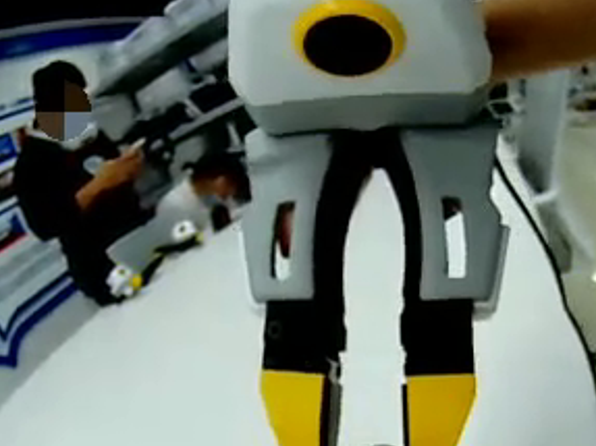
1. Which is closer to where the photo was taken from, pixel (x=50, y=119) or pixel (x=441, y=96)?
(A) pixel (x=50, y=119)
(B) pixel (x=441, y=96)
B
2. Next, the distance between pixel (x=50, y=119) and pixel (x=532, y=117).
(A) 150.1 cm
(B) 71.2 cm
(C) 33.8 cm
(D) 316.6 cm
A
3. Which is closer to the camera if you compare pixel (x=194, y=129) and pixel (x=532, y=117)?
(A) pixel (x=532, y=117)
(B) pixel (x=194, y=129)
A
4. Depth to pixel (x=109, y=175), please.
(A) 143.8 cm
(B) 285.1 cm
(C) 1121.4 cm
(D) 565.4 cm
A
5. From the viewpoint of this shot, is pixel (x=119, y=276) under 60 cm away?
(A) Yes
(B) No
B
6. What's the depth of pixel (x=466, y=401) in this frame?
(A) 19.1 cm
(B) 10.9 cm
B
7. Please determine how far apart pixel (x=109, y=175) and pixel (x=466, y=401) are.
(A) 538.5 cm
(B) 152.2 cm
(C) 286.3 cm
B
8. Let me check the distance from pixel (x=119, y=276) to pixel (x=194, y=129).
(A) 147.3 cm
(B) 100.4 cm
(C) 68.4 cm
A
